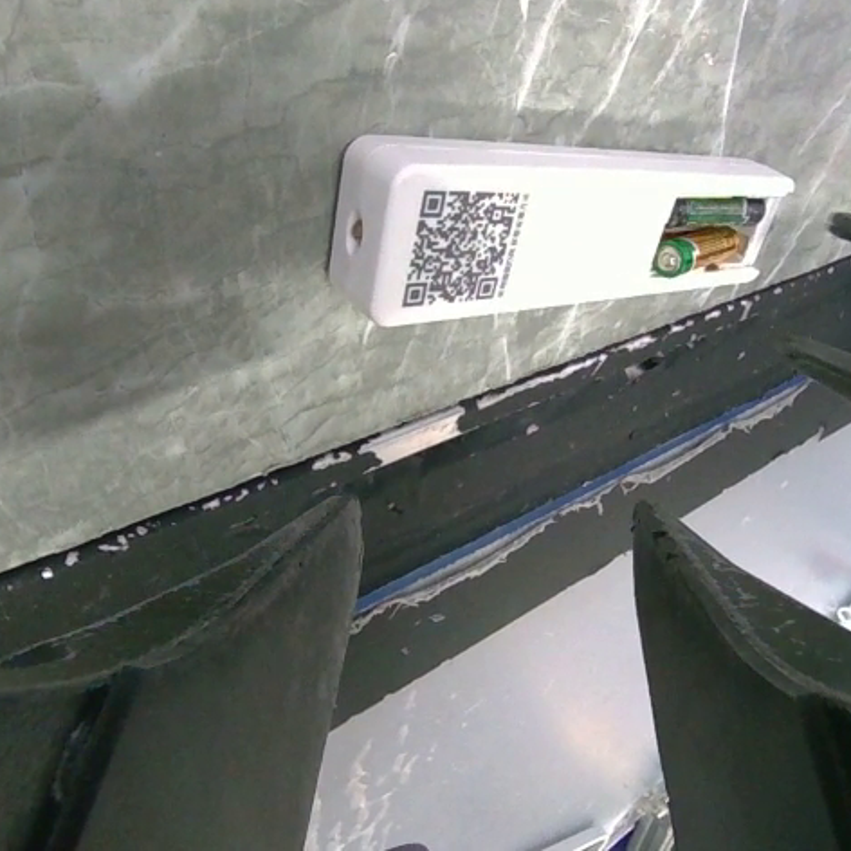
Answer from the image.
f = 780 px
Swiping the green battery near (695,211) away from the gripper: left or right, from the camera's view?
right
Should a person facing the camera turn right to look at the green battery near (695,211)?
no
